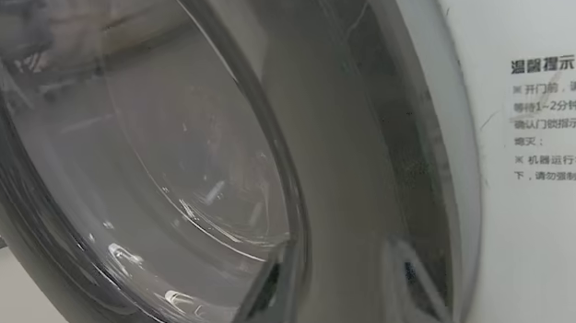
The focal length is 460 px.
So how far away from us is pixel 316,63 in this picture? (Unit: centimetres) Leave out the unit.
13.6
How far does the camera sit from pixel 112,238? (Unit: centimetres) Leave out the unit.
39.5
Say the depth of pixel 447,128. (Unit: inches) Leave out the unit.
5.4
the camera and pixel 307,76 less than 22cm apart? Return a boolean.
true
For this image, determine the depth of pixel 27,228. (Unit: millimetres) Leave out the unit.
389
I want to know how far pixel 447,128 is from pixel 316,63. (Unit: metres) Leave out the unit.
0.046
